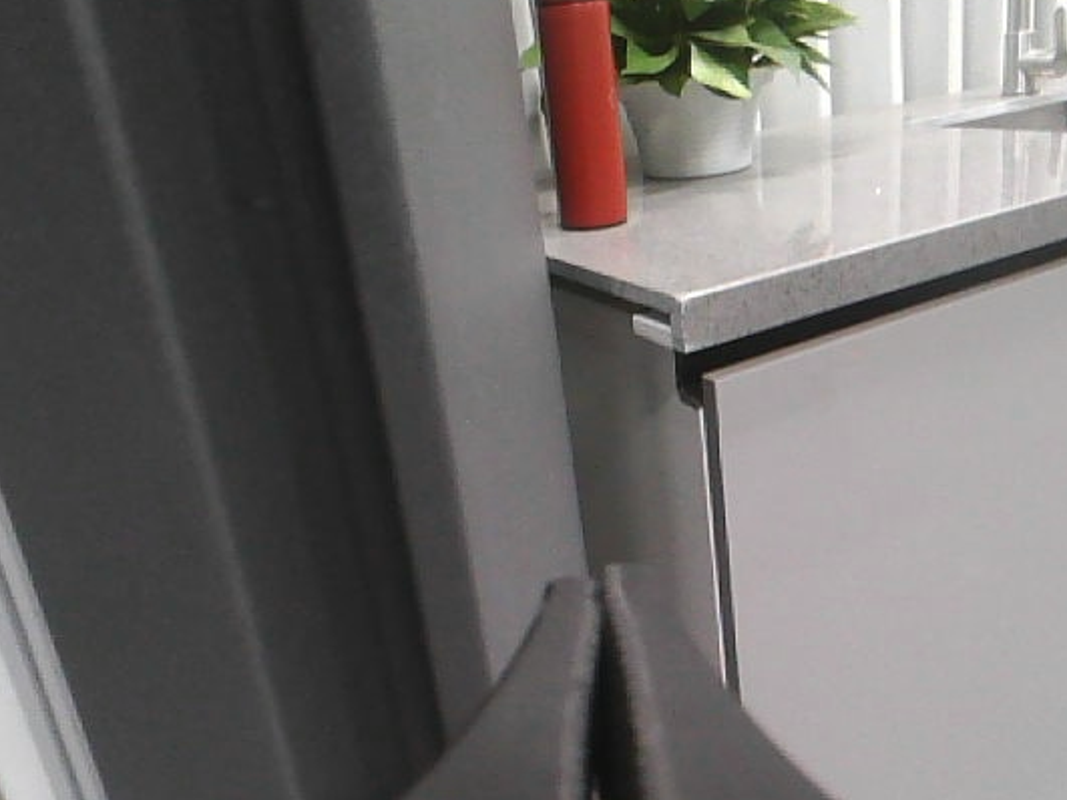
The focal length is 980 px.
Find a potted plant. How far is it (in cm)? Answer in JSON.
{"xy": [696, 25], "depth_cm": 110.7}
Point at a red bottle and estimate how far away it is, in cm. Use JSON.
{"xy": [581, 97], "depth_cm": 96.2}
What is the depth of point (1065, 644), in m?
1.176
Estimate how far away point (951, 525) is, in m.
1.002
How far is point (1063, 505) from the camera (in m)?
1.092
